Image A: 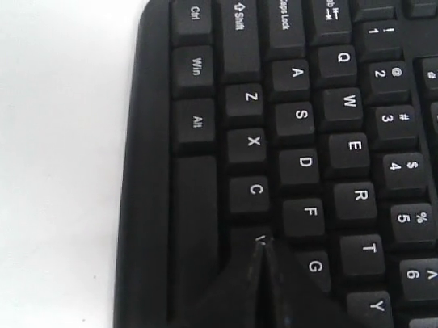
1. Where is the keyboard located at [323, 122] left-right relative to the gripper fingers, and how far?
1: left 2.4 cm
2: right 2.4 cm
2
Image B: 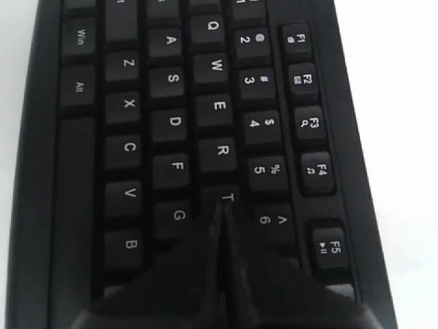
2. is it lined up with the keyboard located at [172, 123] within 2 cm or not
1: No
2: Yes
1
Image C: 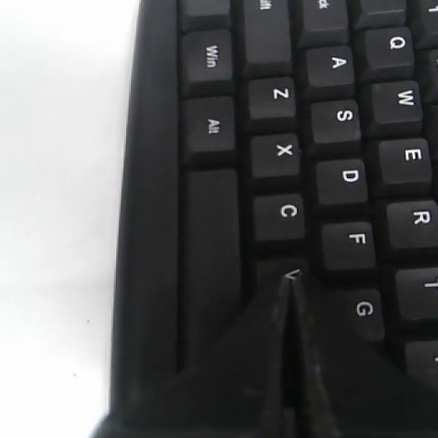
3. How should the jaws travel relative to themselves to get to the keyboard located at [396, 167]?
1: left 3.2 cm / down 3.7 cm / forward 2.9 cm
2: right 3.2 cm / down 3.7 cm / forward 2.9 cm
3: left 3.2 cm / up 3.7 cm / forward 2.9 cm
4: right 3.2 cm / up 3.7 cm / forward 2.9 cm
4
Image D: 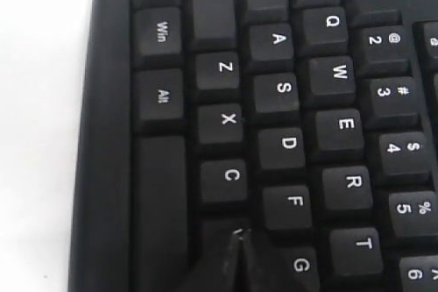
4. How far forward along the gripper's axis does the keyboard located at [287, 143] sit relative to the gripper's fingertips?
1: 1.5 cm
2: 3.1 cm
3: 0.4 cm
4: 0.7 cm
2
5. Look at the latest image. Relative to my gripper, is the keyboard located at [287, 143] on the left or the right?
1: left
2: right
2
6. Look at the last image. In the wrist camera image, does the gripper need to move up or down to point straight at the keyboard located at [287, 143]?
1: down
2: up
2
